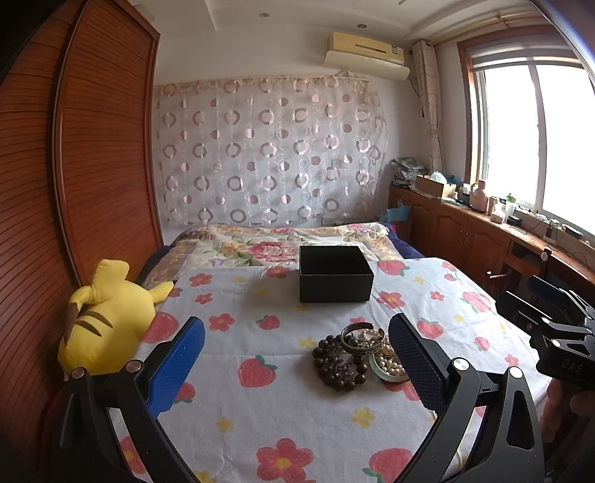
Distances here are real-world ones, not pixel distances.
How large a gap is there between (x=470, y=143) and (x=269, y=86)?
190.4cm

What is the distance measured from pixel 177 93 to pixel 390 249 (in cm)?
225.7

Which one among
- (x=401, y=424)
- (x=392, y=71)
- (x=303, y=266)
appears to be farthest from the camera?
(x=392, y=71)

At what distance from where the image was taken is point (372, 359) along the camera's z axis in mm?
250

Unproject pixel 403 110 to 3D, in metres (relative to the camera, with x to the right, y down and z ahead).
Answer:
(1.132, -1.519, 1.904)

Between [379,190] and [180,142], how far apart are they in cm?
205.0

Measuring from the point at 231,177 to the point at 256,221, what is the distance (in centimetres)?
49.8

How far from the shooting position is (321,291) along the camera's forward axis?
1.250 feet

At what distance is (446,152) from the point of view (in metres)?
1.742

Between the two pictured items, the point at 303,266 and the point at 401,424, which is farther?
the point at 303,266

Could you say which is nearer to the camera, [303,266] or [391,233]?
[303,266]

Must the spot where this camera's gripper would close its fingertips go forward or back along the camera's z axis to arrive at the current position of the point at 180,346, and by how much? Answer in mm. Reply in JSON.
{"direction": "back", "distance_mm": 48}

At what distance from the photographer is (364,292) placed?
0.381 meters

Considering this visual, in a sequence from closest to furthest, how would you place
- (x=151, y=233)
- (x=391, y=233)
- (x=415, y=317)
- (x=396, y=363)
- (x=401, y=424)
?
(x=401, y=424) → (x=396, y=363) → (x=415, y=317) → (x=151, y=233) → (x=391, y=233)

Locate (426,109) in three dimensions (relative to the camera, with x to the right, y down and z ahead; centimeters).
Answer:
(127.7, -142.0, 166.6)

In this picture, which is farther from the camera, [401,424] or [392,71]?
[392,71]

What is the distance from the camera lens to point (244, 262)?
1.094 meters

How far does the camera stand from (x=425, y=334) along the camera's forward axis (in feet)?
0.997

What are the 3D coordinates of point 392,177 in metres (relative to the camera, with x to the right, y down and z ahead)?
(1.017, -0.805, 2.202)

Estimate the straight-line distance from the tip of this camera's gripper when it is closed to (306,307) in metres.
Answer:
0.261

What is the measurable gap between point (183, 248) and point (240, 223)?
1.066m

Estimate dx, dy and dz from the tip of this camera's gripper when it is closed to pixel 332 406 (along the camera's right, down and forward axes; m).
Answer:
(0.040, 0.137, 0.082)

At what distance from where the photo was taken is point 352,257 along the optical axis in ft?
1.561

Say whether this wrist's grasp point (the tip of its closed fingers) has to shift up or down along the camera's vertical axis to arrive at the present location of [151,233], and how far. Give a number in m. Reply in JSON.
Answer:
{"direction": "up", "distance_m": 0.142}

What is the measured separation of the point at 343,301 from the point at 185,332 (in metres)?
0.330

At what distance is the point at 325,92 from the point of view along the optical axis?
1770mm

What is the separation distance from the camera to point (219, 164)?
75.89 inches
